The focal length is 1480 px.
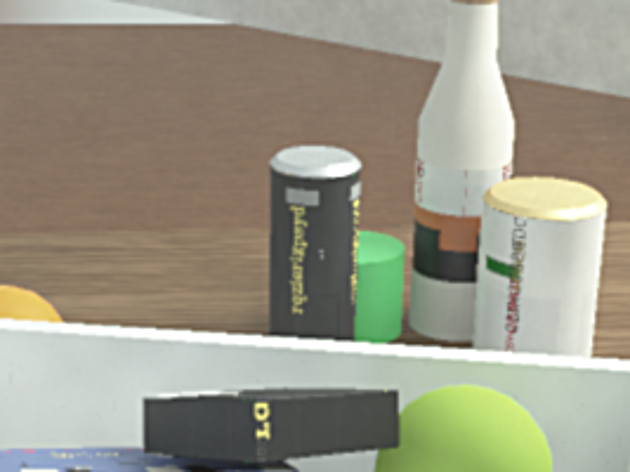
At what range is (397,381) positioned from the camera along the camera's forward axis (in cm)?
74.9

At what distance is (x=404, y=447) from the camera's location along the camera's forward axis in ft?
2.170

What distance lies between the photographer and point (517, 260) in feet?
2.862

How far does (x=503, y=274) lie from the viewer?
88.1cm

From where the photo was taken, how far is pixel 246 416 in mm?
599

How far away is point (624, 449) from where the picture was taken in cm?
74.5

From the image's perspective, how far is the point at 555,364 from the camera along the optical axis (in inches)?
28.97
